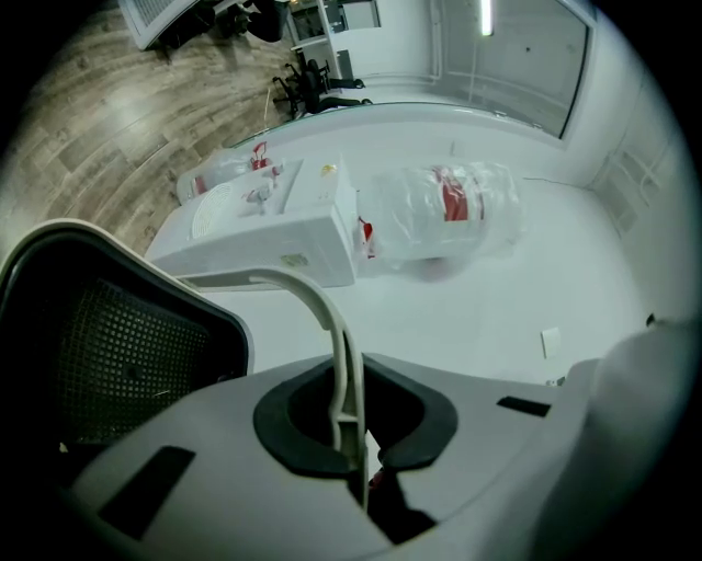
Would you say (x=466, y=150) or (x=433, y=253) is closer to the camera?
(x=433, y=253)

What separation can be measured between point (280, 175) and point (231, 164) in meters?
0.344

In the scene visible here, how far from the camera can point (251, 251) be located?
331 mm

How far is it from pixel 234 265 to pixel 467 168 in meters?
0.632

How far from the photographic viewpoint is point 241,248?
1.052 ft

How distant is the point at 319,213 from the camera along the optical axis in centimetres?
26.0

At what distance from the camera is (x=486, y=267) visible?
1.449 ft

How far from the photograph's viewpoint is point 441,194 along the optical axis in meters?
0.296

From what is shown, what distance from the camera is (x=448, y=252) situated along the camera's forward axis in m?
0.376

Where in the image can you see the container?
[121,363]

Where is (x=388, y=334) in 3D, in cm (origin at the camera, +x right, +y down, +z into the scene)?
(9.9, 15.2, 41.6)

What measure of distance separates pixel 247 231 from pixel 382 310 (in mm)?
377

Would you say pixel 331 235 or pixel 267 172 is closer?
pixel 331 235

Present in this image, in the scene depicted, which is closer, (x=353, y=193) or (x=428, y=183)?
(x=428, y=183)

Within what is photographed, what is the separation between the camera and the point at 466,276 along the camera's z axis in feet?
1.454

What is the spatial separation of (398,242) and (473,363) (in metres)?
0.362

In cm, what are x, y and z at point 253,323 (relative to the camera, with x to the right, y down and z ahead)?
(-32.3, 15.5, 49.2)

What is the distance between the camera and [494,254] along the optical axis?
0.455 meters
